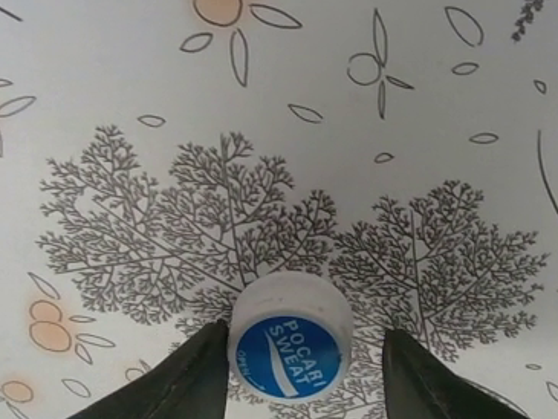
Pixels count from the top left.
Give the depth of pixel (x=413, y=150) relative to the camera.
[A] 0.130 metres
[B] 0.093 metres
A
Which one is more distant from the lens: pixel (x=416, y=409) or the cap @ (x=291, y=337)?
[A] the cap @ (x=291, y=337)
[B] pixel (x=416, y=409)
A
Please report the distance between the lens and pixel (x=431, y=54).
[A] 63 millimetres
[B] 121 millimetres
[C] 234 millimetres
B
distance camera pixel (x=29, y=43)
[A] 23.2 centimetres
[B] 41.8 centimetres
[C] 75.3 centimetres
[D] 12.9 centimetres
D
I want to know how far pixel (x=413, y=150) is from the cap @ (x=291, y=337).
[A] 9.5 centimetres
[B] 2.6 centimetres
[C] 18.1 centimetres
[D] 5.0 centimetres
D
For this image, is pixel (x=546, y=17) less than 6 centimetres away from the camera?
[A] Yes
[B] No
B
